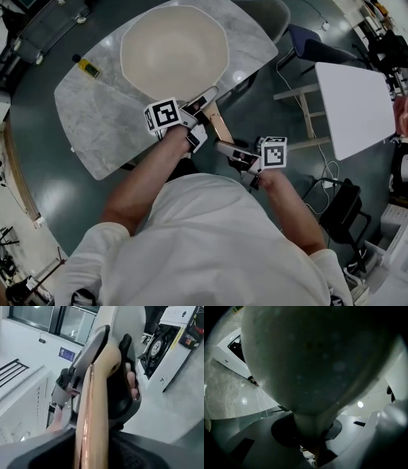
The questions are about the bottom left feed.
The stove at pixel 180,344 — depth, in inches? 12.6
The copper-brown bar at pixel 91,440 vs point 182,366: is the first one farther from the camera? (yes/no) no
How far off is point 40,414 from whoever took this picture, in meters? 4.239
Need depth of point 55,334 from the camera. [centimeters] 290.7
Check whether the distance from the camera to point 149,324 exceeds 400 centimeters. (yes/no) no
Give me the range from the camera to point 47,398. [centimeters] 398.6
